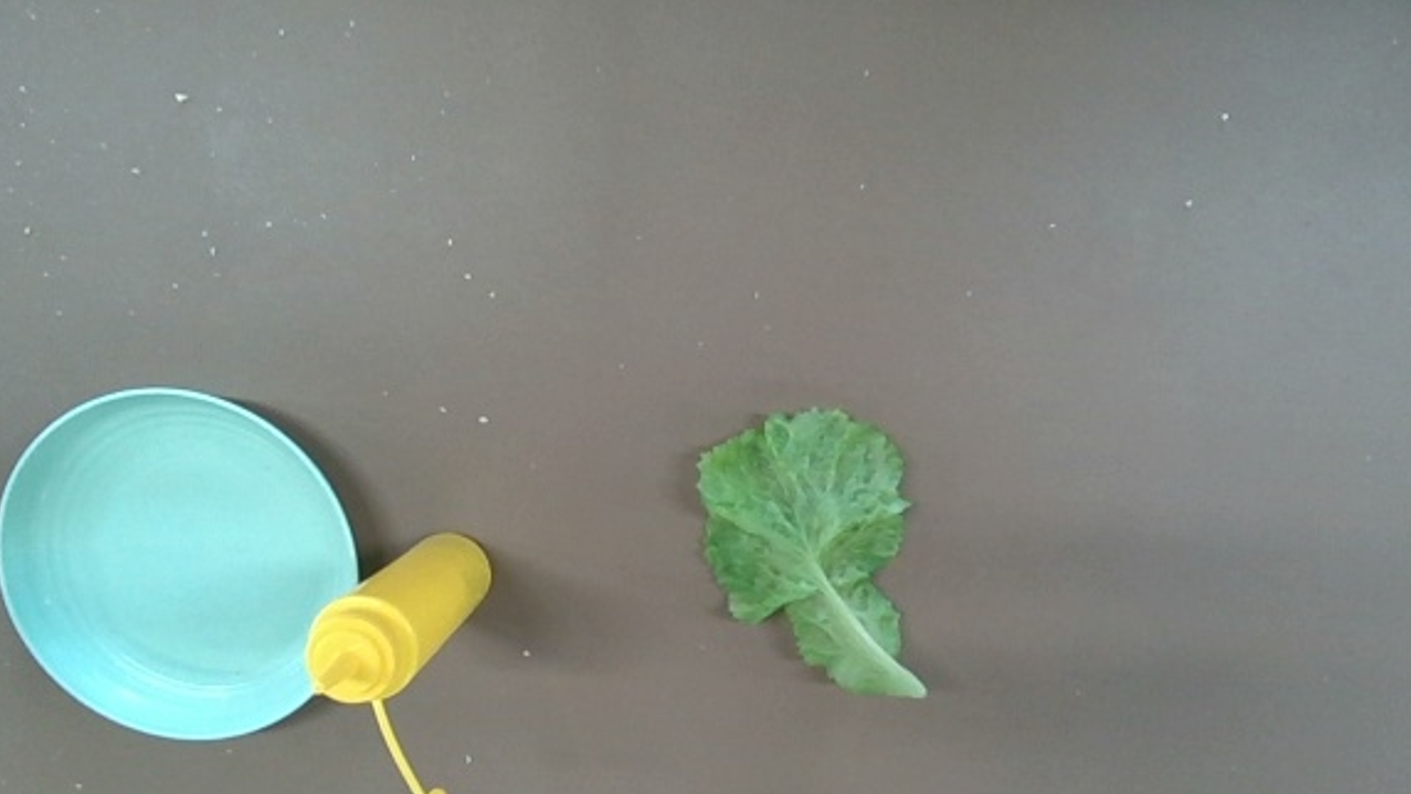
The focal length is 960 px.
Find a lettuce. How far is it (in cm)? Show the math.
Location: (810, 536)
Endpoints: (795, 414), (819, 669)
Span in the image = √((819 - 795)² + (669 - 414)²) = 256 px
True span ≈ 14.2 cm
Depth = focal length × true span / span in the image = 960 × 14.2 / 256 = 53.2 cm
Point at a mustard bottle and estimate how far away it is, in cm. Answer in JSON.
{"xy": [398, 622], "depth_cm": 40.1}
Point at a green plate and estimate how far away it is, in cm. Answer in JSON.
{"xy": [176, 563], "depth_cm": 53.8}
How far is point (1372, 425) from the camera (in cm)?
52.0
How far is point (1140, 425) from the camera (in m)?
0.522
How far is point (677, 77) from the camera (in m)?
0.491
